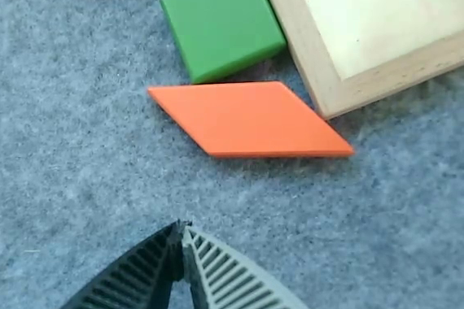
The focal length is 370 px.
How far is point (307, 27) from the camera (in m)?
0.126
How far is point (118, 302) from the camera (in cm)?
9.2
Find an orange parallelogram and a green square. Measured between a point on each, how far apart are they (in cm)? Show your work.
Orange parallelogram: at (256, 119), depth ~ 12.4 cm
Green square: at (224, 23), depth ~ 12.8 cm
Offset in the image plane ~ 3.5 cm
Depth offset = 12.8 - 12.4 = 0.4 cm
Distance = sqrt(offset in the image plane**2 + depth offset**2) = sqrt(3.5**2 + 0.4**2) = 3.5 cm
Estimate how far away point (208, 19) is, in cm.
12.9
